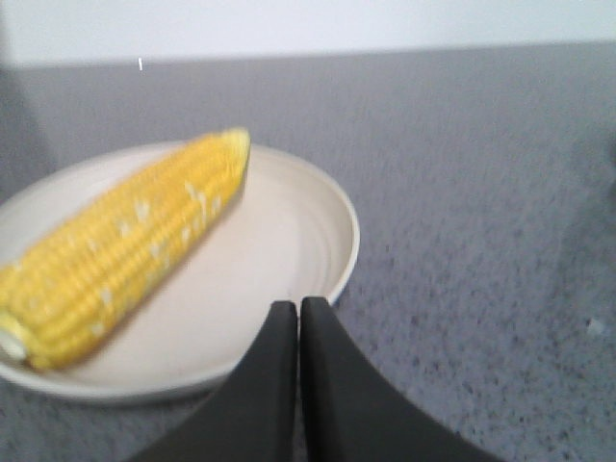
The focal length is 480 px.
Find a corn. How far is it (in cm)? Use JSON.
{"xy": [87, 274], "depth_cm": 19.7}
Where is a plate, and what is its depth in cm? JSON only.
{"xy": [287, 244], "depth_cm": 25.9}
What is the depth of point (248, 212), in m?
0.287
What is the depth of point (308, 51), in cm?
58.7
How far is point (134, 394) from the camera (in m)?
0.167
